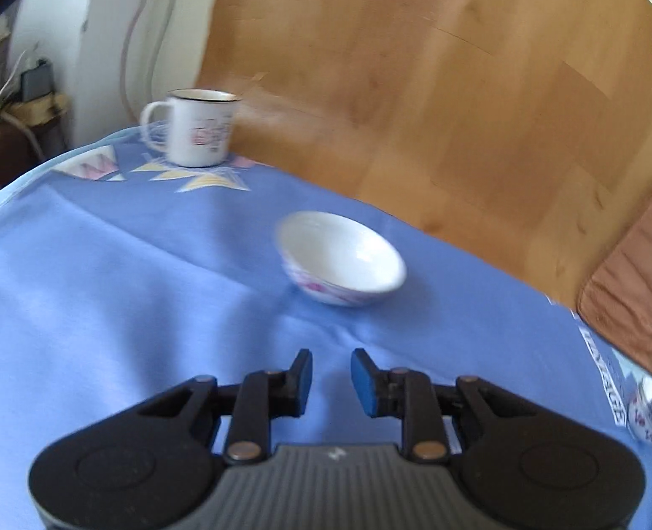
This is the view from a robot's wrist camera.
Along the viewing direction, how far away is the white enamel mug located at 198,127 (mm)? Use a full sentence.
The white enamel mug located at 198,127 appears at a camera distance of 312 mm.
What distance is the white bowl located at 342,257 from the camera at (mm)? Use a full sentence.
The range from the camera to the white bowl located at 342,257 is 248 mm.
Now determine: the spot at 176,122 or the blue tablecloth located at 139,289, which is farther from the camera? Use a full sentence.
Out of the spot at 176,122 and the blue tablecloth located at 139,289, the one further from the camera is the spot at 176,122.
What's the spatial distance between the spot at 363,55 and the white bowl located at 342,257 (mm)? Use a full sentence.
The distance of the spot at 363,55 from the white bowl located at 342,257 is about 298 mm.
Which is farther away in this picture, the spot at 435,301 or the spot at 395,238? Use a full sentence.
Ranking the spot at 435,301 and the spot at 395,238 by depth, the farther comes out as the spot at 395,238.
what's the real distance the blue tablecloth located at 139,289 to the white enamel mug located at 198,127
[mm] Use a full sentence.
Taking depth into account, the blue tablecloth located at 139,289 and the white enamel mug located at 198,127 are 217 mm apart.
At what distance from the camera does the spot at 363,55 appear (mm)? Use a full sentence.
The spot at 363,55 lies at roughly 351 mm from the camera.
